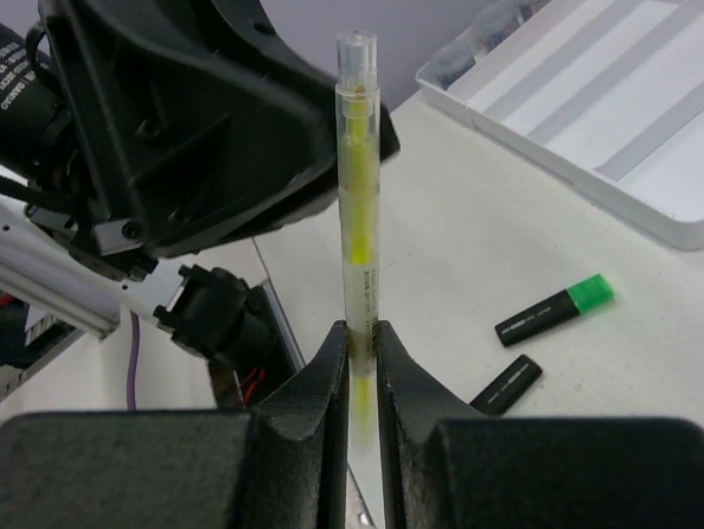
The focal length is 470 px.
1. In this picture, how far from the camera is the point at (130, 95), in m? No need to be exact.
About 0.15 m.
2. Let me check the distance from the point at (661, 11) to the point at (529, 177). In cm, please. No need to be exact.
I'd say 27 cm.
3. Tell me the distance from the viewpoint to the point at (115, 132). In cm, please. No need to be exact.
Roughly 15 cm.
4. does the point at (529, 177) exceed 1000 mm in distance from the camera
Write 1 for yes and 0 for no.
0
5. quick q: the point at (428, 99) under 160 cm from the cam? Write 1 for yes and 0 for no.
1
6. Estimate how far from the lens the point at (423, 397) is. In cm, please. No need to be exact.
Roughly 9 cm.
